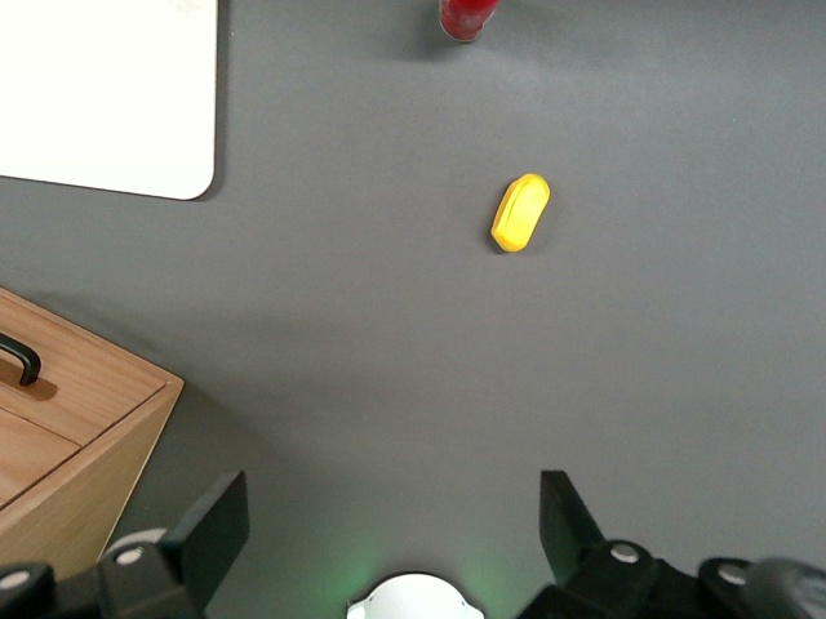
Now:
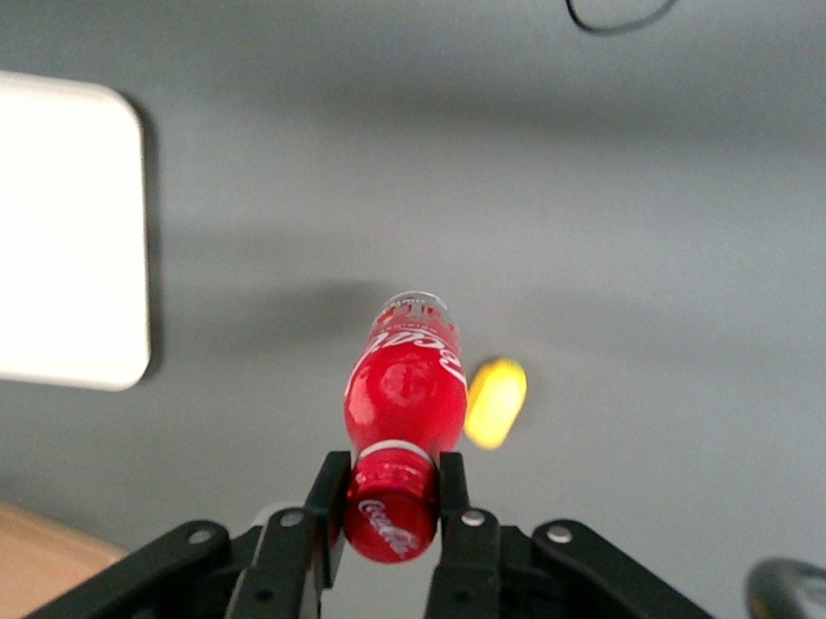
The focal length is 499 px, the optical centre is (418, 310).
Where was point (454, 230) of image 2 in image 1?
[485, 54]
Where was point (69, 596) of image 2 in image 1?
on the gripper
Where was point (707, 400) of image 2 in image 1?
[713, 225]
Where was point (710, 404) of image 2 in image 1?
[715, 229]
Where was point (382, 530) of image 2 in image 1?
out of view
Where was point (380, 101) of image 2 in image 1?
out of view
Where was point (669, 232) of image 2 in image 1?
[675, 58]
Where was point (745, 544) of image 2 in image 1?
[751, 376]
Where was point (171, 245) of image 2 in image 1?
[237, 67]
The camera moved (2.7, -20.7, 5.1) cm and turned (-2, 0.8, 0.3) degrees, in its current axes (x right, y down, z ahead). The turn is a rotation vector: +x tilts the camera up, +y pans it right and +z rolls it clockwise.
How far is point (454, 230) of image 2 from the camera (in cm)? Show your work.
In image 1: (485, 54)
Lens distortion: small
Corrected for the turn = (485, 54) rotated by (2, -0.8, -0.3) degrees = (478, 32)
Parallax in y = 32 - 230 = -198 px
Pixels from centre = 32 - 310 = -278 px
Depth = (focal length × move down - pixels from centre × move ahead) / parallax = (499 × (-20.7) - (-278) × 5.1) / (-198) = (-10329.3 - (-1417.8)) / (-198) = -8911.5 / (-198) = 45.0 cm
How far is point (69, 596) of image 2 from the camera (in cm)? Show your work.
In image 1: it moves with the camera, so can't triangulate
Estimated depth ≈ 8.6 cm
